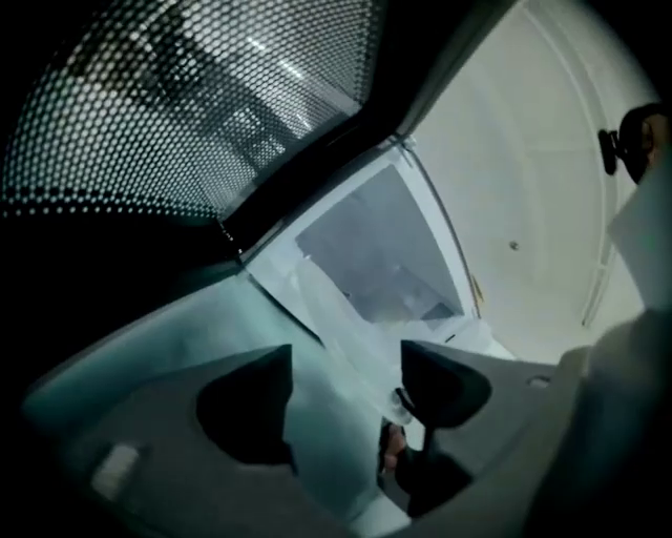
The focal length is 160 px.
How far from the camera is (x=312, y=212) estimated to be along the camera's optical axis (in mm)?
154

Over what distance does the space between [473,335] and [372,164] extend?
335 mm

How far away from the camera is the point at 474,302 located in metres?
0.224

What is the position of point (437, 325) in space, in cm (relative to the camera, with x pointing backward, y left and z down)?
(-27.2, -18.7, 11.3)

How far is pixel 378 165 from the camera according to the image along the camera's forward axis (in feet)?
0.474

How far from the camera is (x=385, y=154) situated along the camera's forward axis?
0.459ft

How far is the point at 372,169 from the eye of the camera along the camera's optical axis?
14.6 cm

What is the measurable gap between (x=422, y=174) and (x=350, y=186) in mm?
85

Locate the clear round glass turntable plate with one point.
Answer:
[347, 325]

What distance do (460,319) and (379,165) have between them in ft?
0.925

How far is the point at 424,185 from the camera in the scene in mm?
156

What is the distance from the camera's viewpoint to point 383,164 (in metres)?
0.144

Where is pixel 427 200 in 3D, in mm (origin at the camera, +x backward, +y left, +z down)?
(-163, -100, -78)

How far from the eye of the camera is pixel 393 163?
14.5 cm
